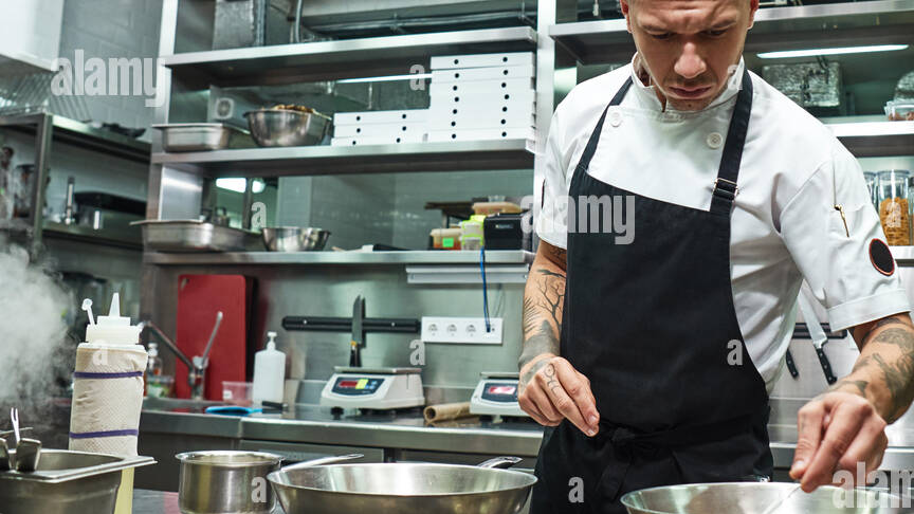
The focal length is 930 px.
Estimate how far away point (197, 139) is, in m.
3.77
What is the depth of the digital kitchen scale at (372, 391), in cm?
328.7
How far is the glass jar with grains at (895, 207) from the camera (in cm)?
319.5
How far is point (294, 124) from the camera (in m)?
3.75
